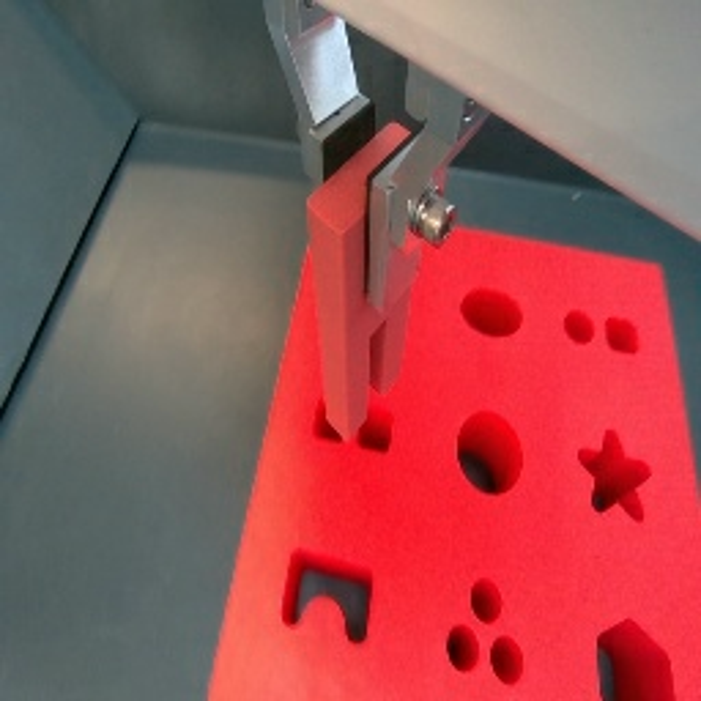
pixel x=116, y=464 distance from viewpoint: 0.28 meters
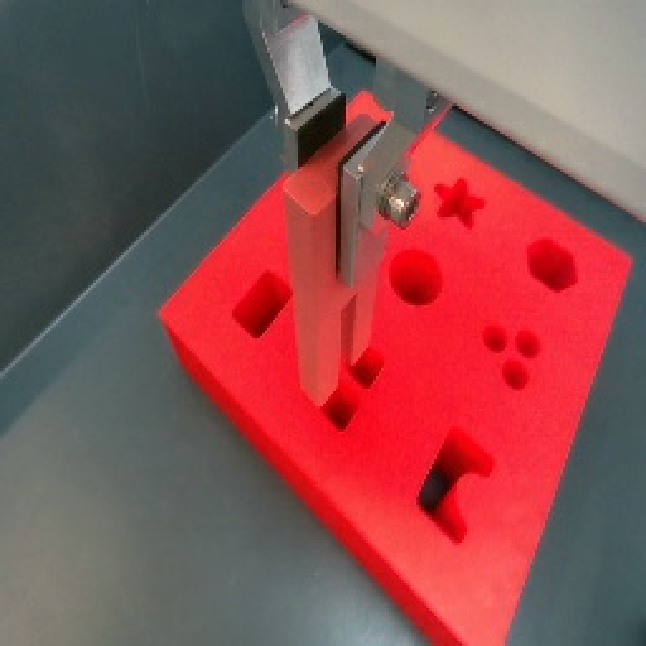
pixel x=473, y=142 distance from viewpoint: 0.39 meters
